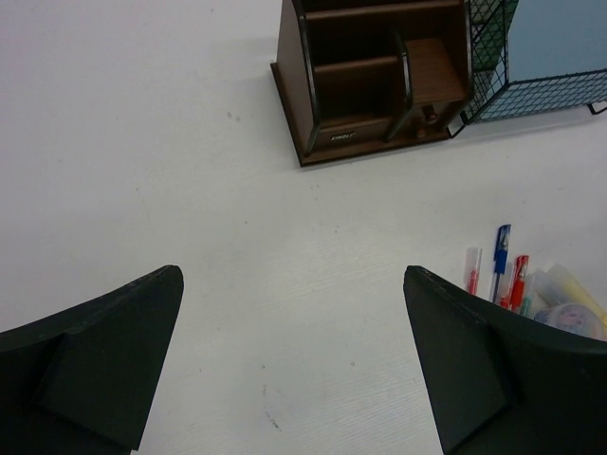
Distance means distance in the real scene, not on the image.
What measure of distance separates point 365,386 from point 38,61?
0.523 meters

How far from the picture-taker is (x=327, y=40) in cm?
37.0

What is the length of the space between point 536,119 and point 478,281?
26.2 centimetres

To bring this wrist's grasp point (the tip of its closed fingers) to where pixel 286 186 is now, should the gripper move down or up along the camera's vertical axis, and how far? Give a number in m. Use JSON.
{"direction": "up", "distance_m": 0.070}

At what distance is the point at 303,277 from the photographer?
15.94 inches

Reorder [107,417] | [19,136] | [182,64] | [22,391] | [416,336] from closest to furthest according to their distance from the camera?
1. [22,391]
2. [107,417]
3. [416,336]
4. [19,136]
5. [182,64]

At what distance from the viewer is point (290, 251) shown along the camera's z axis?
1.347 ft

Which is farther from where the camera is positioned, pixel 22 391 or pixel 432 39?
pixel 432 39

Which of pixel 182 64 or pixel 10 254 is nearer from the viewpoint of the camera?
pixel 10 254

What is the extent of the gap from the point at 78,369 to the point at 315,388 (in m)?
0.324

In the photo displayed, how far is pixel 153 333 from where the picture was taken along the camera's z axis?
12.2cm

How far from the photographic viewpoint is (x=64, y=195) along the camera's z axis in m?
0.391

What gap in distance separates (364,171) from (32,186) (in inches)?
14.50

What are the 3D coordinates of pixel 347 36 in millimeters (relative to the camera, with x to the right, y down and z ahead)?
(42, -199, 374)

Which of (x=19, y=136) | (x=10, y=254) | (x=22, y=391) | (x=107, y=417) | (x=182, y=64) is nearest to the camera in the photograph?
(x=22, y=391)

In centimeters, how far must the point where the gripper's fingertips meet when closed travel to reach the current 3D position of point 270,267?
25.6

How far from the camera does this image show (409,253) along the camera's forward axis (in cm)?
43.1

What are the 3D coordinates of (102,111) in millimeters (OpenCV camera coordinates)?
(-235, -140, 424)

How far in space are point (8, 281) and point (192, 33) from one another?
0.355 m

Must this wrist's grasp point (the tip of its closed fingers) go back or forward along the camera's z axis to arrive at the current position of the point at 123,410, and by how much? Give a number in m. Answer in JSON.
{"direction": "back", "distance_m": 0.046}

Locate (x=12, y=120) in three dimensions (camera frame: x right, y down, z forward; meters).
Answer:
(-0.325, -0.124, 0.406)

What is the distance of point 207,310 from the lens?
380 millimetres

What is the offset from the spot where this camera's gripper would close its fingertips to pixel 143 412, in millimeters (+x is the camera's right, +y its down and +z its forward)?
(-46, 41, -33)

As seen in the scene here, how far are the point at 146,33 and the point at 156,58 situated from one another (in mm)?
39

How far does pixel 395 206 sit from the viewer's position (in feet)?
1.461

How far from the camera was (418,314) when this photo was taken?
0.131 metres

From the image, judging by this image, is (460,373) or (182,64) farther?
(182,64)
